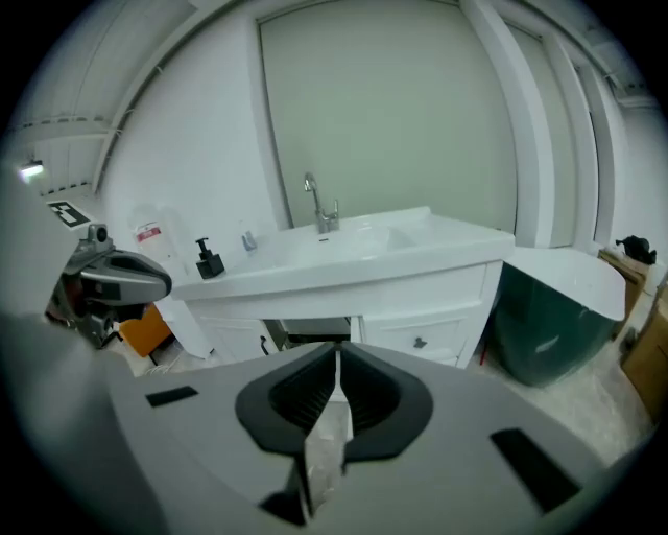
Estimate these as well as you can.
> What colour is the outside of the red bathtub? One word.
Green
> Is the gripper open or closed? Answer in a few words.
Closed or nearly closed
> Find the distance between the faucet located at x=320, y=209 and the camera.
0.686 m.
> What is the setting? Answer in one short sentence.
It looks like a bathroom with a white sink vanity.
